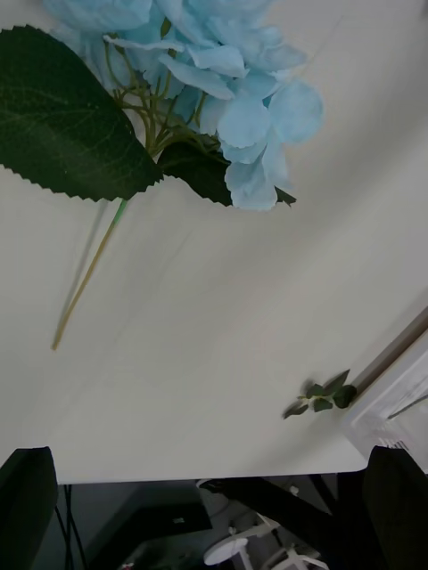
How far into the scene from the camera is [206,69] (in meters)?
0.153

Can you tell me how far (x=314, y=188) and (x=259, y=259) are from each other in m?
0.081

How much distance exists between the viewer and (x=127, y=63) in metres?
0.162

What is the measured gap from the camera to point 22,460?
0.293ft

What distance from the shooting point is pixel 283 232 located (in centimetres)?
32.8

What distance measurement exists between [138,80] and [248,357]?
0.320 m

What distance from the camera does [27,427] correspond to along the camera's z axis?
1.121ft

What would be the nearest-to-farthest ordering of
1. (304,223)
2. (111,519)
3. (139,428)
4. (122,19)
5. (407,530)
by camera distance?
(407,530) < (122,19) < (304,223) < (139,428) < (111,519)

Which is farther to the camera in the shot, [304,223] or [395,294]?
[395,294]

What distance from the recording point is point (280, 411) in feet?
1.758

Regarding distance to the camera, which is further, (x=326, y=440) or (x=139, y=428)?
(x=326, y=440)

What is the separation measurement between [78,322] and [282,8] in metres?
0.271

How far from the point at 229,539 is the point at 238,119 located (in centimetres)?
360.8

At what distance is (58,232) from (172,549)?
2.706m

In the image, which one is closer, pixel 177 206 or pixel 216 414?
pixel 177 206

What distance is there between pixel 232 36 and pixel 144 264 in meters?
0.177

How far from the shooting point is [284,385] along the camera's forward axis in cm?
49.3

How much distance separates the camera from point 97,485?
1.824m

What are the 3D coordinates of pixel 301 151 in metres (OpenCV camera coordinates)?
(0.073, -0.109, 0.285)

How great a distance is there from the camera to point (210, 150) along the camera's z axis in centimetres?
22.5

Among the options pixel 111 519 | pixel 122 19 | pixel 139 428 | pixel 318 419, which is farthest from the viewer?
pixel 111 519

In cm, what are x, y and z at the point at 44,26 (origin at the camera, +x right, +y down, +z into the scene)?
(-8.8, -13.5, 18.0)

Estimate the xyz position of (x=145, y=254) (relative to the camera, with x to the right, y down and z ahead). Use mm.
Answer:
(-53, -25, 282)
